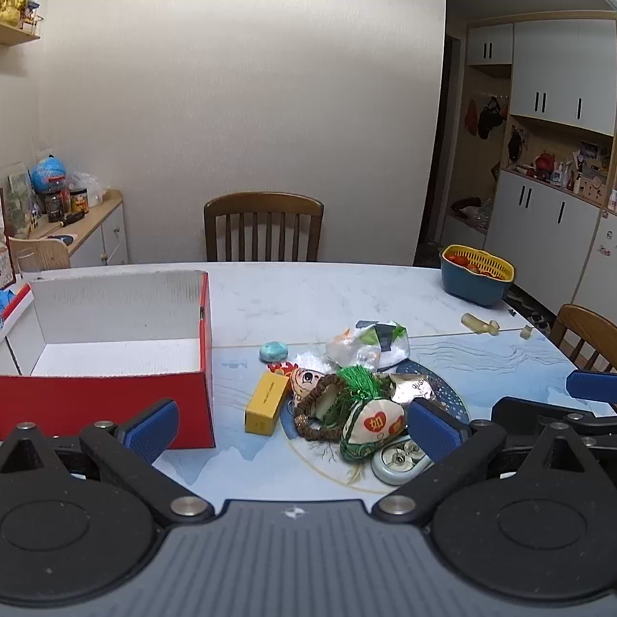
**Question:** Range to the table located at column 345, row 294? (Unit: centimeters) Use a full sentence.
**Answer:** The photo places the table located at column 345, row 294 at a depth of 68.0 cm.

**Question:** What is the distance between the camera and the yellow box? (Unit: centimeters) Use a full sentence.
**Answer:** The depth at the yellow box is 37.3 cm.

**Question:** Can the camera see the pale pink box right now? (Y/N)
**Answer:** N

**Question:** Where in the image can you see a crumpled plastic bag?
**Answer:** column 369, row 345

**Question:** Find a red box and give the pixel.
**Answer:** column 108, row 360

